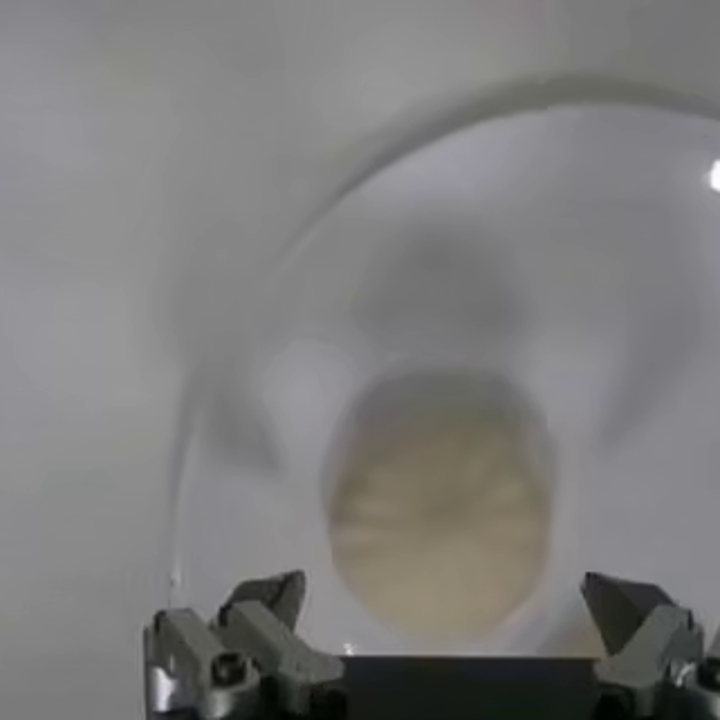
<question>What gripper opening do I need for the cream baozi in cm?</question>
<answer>8.1 cm.</answer>
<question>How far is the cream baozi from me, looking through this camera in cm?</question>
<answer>27.7 cm.</answer>
